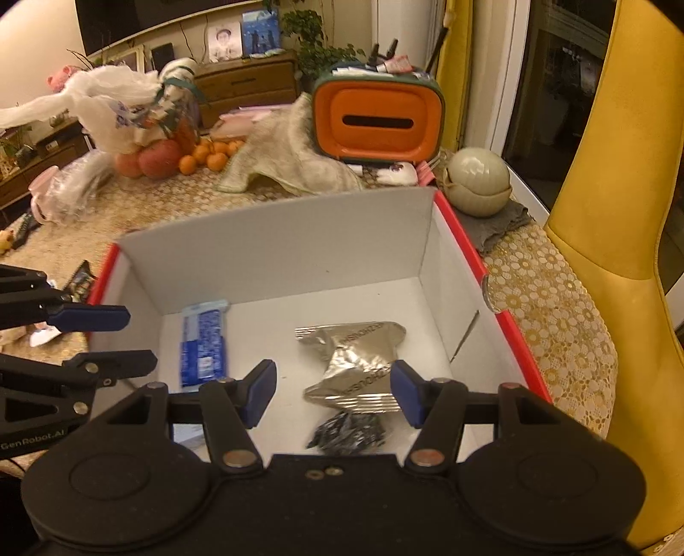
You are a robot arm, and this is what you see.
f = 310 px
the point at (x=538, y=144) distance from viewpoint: 1.56 meters.
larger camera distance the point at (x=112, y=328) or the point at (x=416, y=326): The point at (x=416, y=326).
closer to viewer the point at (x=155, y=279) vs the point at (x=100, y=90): The point at (x=155, y=279).
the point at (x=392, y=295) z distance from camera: 0.31 meters.
